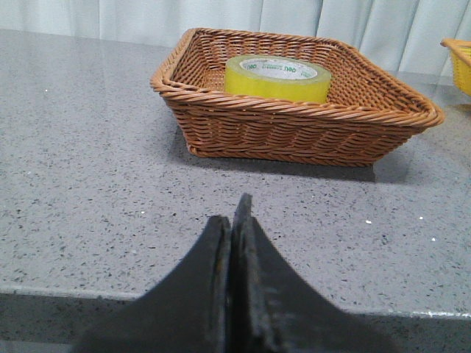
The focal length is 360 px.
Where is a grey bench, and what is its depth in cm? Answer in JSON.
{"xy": [87, 184], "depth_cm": 26.6}
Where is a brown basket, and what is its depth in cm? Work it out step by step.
Pixel: (294, 135)
Edges: (154, 89), (438, 107)
Apparent size = √((438 − 154)² + (107 − 89)²) = 285 px
Physical size ≈ 23.2 cm
Distance = focal length × physical size ÷ apparent size = 360 × 23.2 ÷ 285 = 29.3 cm
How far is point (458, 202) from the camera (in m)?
0.299
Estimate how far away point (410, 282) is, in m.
0.211
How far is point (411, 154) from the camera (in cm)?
37.9
